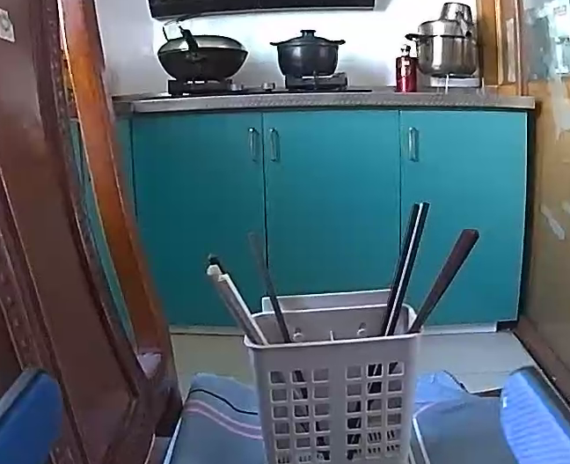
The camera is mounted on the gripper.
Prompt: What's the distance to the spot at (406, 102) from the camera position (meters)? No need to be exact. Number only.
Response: 1.5

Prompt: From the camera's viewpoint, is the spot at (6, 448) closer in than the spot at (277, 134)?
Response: yes

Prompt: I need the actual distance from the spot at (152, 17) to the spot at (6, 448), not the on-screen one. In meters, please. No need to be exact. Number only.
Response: 2.1

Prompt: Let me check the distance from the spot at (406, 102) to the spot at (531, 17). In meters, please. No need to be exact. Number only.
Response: 0.5

